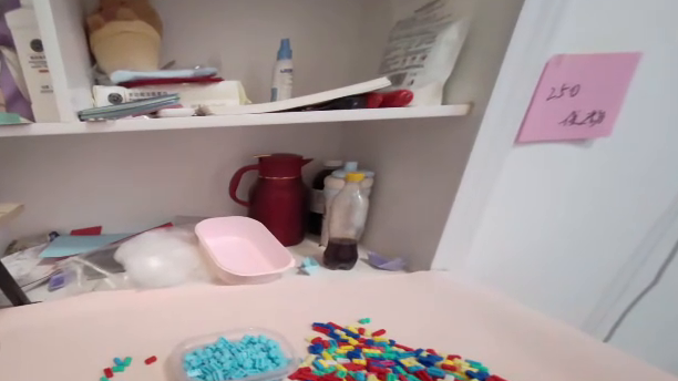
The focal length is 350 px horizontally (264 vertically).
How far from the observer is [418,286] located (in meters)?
0.639

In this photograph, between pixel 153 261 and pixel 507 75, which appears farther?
pixel 507 75

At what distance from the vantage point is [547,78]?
64.8 cm

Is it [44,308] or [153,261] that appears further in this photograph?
[153,261]

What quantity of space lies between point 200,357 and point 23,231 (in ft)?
2.305

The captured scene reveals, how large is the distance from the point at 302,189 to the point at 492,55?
1.295ft

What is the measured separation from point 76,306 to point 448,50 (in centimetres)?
69.6

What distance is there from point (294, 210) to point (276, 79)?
1.140ft

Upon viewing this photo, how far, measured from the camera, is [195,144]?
87.5cm

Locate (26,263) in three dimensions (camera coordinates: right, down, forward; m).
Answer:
(-0.607, 0.179, 0.530)

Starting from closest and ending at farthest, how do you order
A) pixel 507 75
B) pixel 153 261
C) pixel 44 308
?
pixel 44 308
pixel 153 261
pixel 507 75

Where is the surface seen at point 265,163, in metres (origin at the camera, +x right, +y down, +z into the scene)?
(-0.152, -0.081, 0.795)

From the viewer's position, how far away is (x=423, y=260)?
2.340 feet

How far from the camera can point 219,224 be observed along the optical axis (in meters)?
0.641

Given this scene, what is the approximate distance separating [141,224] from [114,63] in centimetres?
47.4

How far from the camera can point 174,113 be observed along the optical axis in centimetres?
46.9

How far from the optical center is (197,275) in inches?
22.50

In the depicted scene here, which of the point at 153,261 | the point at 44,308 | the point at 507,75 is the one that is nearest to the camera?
the point at 44,308

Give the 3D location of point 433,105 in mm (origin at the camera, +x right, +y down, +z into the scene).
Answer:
(118, -153, 638)

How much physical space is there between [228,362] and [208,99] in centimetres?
56.5

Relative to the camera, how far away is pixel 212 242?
59.3cm

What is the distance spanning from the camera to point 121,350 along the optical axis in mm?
326
